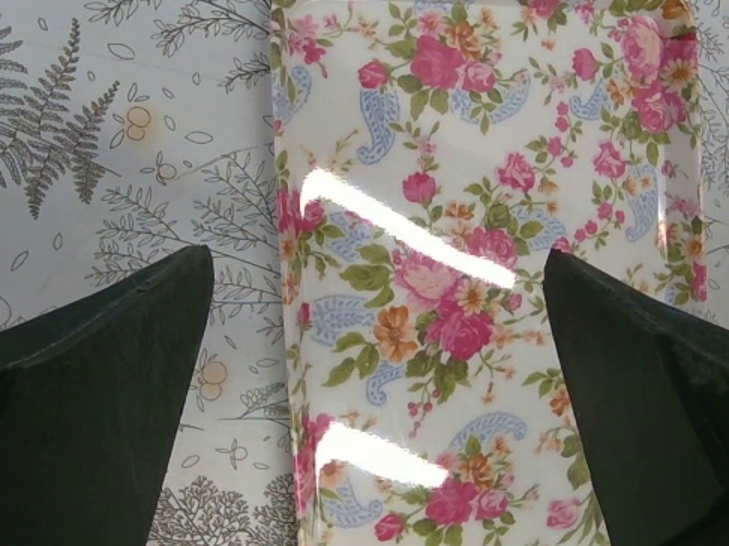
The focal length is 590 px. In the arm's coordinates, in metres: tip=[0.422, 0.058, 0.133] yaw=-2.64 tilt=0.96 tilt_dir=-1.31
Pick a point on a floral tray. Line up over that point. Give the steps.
Floral tray: pixel (474, 123)
Spot straight below the gripper: (302, 245)
Offset right in the picture ≈ 0.080 m
Offset up in the picture ≈ 0.056 m
Picture right, in the arm's axes = (cos(yaw), sin(yaw)) = (cos(-2.64), sin(-2.64)) = (-0.877, -0.481)
Picture up, in the arm's axes = (-sin(yaw), cos(yaw)) = (0.481, -0.877)
Move = offset right × picture right + offset up × picture up = 0.080 × (-0.877, -0.481) + 0.056 × (0.481, -0.877) = (-0.043, -0.088) m
Target = tip + move = (0.422, 0.058) + (-0.043, -0.088) = (0.379, -0.030) m
Distance to move = √((-0.043)² + (-0.088)²) = 0.098 m
Already lined up (within 0.02 m)? 0.098 ≥ 0.02, so no
